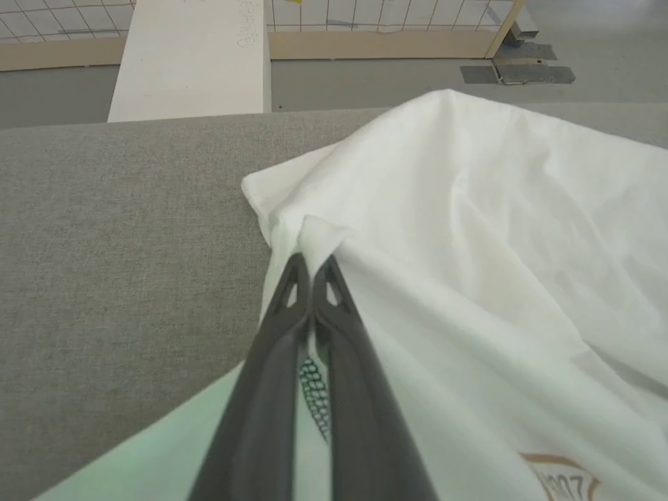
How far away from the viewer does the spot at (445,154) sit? The depth is 19.9 centimetres.
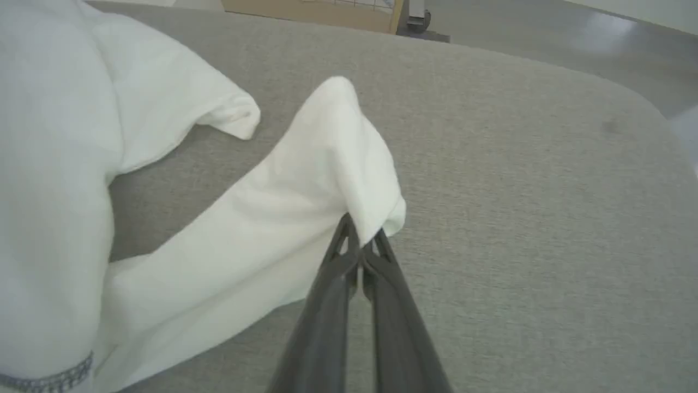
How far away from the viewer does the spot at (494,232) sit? The depth is 17.9 centimetres.
